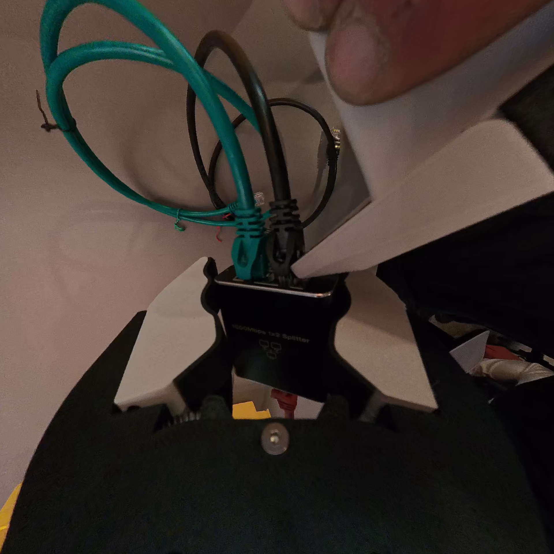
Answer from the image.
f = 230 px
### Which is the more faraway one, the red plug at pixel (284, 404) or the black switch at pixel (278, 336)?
The red plug.

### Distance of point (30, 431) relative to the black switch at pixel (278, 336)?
15.4 inches.

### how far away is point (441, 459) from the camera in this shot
1.9 inches.

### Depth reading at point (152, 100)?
8.4 inches.

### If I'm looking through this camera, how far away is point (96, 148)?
8.4 inches.

